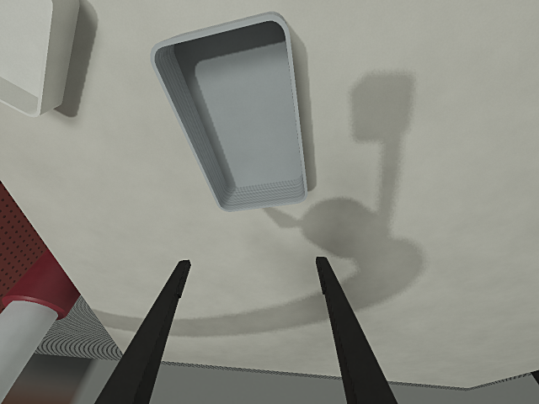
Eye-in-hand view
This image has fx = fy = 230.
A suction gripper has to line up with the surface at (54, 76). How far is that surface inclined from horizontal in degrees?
90
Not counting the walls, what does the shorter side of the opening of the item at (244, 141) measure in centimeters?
7.1
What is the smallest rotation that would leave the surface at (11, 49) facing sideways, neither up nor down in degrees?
90
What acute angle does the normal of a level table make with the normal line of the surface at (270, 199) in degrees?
90
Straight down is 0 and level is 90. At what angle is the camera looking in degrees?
42
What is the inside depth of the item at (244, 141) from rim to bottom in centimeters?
3.1
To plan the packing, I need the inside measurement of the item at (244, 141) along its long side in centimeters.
11.8
